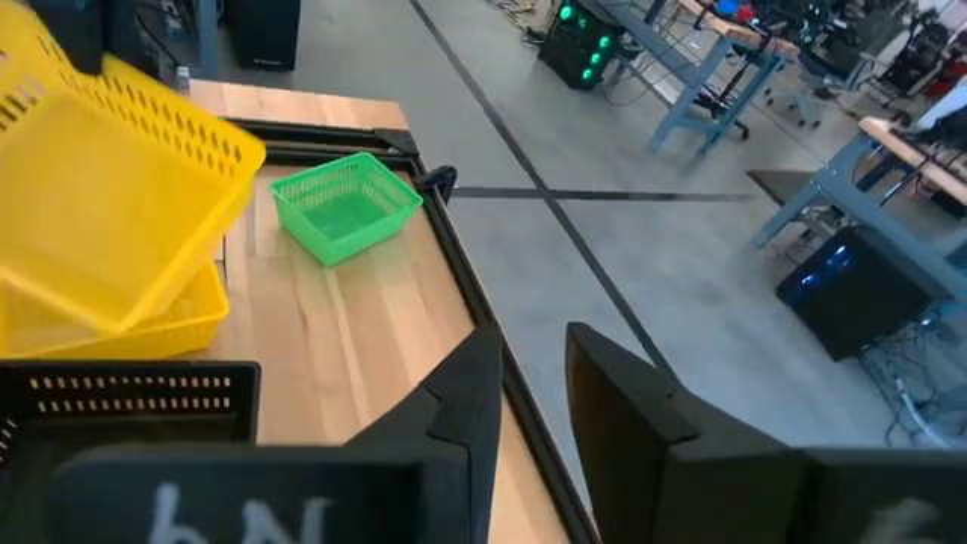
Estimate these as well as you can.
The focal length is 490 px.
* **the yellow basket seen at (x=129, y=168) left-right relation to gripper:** left
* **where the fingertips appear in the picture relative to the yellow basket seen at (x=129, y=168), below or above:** below
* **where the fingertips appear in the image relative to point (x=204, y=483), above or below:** above
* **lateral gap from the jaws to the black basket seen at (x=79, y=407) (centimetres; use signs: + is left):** 29
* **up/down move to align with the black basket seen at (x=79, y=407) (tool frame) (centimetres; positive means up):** -15
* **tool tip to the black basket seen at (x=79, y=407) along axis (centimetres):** 18
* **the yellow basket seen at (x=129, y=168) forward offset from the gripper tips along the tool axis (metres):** 0.18
